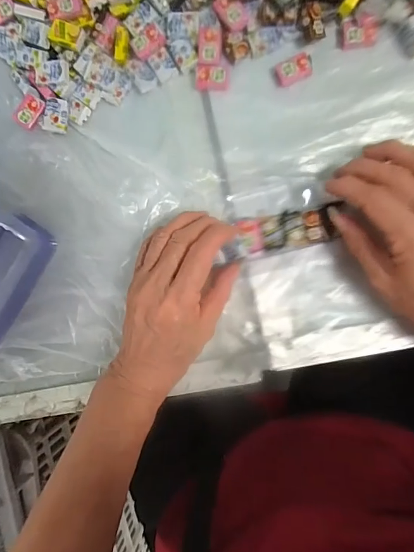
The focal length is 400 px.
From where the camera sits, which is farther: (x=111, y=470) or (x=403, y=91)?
(x=403, y=91)

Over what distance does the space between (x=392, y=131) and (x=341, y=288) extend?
0.12 m

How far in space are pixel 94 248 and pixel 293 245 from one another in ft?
0.54

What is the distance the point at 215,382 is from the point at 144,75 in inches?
10.13

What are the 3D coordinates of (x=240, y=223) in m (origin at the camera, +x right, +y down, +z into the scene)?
(0.027, -0.042, 0.319)

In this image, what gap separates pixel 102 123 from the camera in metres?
0.34

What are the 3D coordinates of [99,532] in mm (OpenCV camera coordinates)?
(-71, 169, 262)

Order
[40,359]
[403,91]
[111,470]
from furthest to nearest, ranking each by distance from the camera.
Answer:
[40,359] > [403,91] > [111,470]

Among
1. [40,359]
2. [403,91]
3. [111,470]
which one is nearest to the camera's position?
[111,470]

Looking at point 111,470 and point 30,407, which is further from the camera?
point 30,407

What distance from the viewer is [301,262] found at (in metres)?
0.31

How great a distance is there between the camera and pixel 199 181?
1.064 feet

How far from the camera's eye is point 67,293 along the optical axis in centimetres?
33.8

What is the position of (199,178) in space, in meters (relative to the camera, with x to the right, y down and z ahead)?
(-0.006, -0.079, 0.325)

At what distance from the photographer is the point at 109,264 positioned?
0.34m

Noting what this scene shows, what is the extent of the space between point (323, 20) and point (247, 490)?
38.4cm

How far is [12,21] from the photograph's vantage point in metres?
0.33

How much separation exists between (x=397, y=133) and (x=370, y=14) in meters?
0.09

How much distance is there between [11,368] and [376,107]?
0.37 meters

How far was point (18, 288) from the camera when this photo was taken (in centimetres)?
32.3

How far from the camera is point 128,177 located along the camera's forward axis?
1.084 feet

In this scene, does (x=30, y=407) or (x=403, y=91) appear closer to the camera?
(x=403, y=91)

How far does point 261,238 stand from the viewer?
0.32m
